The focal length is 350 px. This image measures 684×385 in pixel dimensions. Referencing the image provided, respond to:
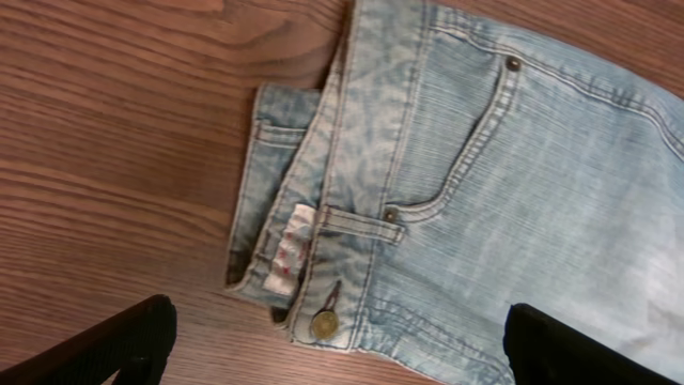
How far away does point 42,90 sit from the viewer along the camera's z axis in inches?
7.57

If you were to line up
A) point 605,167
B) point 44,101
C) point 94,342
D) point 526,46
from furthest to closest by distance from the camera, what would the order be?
1. point 605,167
2. point 526,46
3. point 44,101
4. point 94,342

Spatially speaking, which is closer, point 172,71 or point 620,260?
point 172,71

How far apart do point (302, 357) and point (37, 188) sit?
0.195 metres

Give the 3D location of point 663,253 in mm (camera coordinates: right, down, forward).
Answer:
(251, 48, 270)

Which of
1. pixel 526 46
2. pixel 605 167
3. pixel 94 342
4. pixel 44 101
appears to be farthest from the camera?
pixel 605 167

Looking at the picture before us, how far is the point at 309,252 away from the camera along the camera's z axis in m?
0.218

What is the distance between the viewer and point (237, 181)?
21.6 cm

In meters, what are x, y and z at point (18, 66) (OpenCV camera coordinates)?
(-0.178, -0.069, 0.189)

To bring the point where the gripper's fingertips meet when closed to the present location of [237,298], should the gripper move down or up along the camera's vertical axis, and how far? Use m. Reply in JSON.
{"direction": "down", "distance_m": 0.036}

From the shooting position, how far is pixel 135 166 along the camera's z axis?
0.206 metres

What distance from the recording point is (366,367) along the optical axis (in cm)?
25.0

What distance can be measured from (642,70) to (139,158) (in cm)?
34.0

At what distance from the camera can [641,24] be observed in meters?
0.235

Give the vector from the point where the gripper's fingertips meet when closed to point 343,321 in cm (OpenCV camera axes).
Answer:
(0.1, 4.8, 12.7)

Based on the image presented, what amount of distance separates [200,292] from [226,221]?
0.050 metres

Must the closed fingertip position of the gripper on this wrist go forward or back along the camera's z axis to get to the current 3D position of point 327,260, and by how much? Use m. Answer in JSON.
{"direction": "forward", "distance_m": 0.124}

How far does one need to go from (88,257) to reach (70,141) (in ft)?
0.230

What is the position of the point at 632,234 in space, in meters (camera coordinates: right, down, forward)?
(0.221, 0.032, 0.263)

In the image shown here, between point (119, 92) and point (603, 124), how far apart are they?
317 mm

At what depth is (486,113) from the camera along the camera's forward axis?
231 millimetres

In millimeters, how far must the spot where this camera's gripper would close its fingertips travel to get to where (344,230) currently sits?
126

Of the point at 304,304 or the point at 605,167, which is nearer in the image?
the point at 304,304

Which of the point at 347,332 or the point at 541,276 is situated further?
the point at 541,276

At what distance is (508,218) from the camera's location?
246 mm

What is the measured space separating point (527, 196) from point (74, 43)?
298 mm

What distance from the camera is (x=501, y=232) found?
9.73 inches
